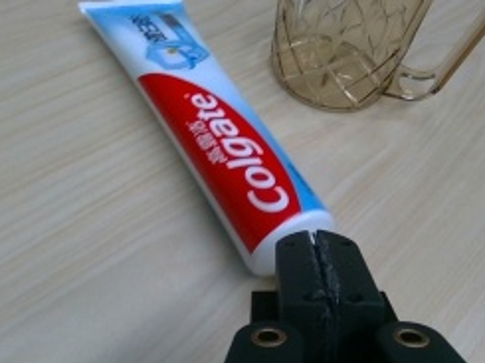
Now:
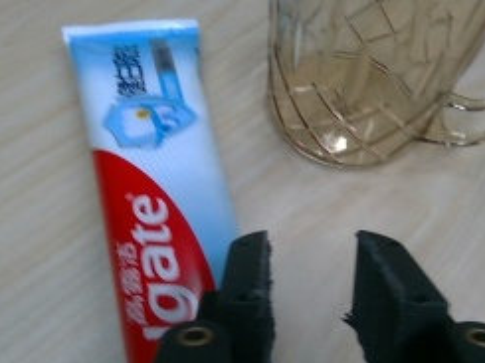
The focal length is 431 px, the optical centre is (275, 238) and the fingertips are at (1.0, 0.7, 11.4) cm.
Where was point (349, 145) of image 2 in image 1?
[332, 89]
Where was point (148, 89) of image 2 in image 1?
[167, 37]
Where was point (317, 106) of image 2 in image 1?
[310, 55]
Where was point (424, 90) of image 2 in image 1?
[385, 45]
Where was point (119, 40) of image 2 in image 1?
[127, 11]
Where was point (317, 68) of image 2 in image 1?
[313, 25]
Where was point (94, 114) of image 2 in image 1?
[133, 53]
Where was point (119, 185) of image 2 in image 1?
[175, 91]
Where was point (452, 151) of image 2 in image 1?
[405, 106]
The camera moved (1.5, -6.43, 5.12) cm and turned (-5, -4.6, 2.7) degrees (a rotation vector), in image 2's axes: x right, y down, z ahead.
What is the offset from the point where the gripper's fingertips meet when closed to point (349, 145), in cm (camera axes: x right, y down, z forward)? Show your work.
Match in image 1: (332, 89)
Lens distortion: small
With the camera's turn undone = (332, 89) rotated by (5, 4.6, -2.7) degrees = (362, 40)
Disparity in y = 40 - 145 = -105 px
Pixels from centre = 40 - 238 = -198 px
Depth = (focal length * move down - pixels from centre * move ahead) / disparity = (431 * (-6.43) - (-198) * 5.12) / (-105) = (-2771.33 - (-1013.76)) / (-105) = -1757.57 / (-105) = 16.7 cm
Right of the camera = (x - centre x) * depth / focal length = (349 - 275) * 16.7 / 431 = 2.9 cm
Down from the camera = (y - centre y) * depth / focal length = (145 - 238) * 16.7 / 431 = -3.6 cm
Offset = (right, down, depth) - fingertips = (2.9, -3.6, 16.7) - (1.0, 0.7, 11.4) = (1.9, -4.3, 5.3) cm
If I closed now, would that point be between the fingertips? no
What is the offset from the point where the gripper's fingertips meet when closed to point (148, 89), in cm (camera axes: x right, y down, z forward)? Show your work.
Match in image 1: (167, 37)
Lens distortion: small
With the camera's turn undone = (167, 37) rotated by (5, 4.6, -2.7) degrees = (189, -2)
Disparity in y = -2 - 89 = -91 px
Pixels from centre = -2 - 238 = -240 px
Depth = (focal length * move down - pixels from centre * move ahead) / disparity = (431 * (-6.43) - (-240) * 5.12) / (-91) = (-2771.33 - (-1228.8)) / (-91) = -1542.53 / (-91) = 17.0 cm
Right of the camera = (x - centre x) * depth / focal length = (148 - 275) * 17.0 / 431 = -5.0 cm
Down from the camera = (y - centre y) * depth / focal length = (89 - 238) * 17.0 / 431 = -5.9 cm
Offset = (right, down, depth) - fingertips = (-5.0, -5.9, 17.0) - (1.0, 0.7, 11.4) = (-6.0, -6.6, 5.6) cm
If I closed now, would that point be between the fingertips? no
